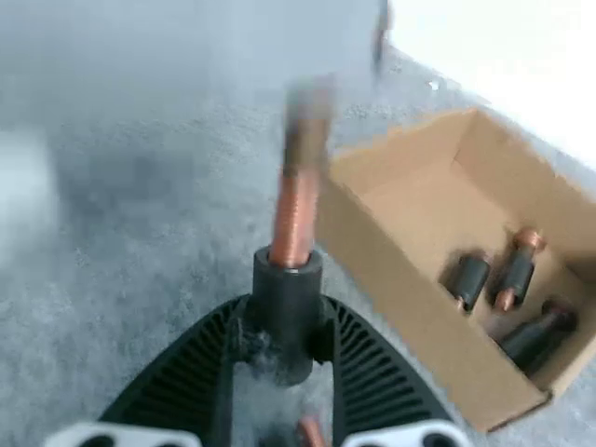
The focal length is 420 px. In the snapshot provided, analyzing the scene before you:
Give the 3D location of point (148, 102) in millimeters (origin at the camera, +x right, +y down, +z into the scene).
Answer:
(-114, -86, 300)

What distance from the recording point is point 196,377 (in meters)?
0.089

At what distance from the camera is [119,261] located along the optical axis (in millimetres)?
212

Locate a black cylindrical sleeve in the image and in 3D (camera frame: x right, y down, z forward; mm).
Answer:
(287, 292), at (-5, 17, 106)

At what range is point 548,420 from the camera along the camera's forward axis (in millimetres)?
214

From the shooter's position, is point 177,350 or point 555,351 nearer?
point 177,350

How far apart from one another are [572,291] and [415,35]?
0.299 metres

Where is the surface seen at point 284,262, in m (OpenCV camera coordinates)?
(-0.006, 0.010, 0.108)

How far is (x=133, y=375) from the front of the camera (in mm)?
178

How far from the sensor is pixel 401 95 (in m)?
0.406

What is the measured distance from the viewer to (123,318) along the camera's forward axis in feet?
0.633

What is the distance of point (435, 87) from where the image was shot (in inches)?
17.29

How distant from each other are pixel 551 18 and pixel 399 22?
0.475 ft

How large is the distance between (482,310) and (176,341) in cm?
20.2

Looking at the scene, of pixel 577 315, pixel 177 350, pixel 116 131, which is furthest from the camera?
pixel 116 131

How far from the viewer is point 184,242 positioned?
229 mm

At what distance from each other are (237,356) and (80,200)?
0.560 feet

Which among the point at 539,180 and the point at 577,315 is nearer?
the point at 577,315
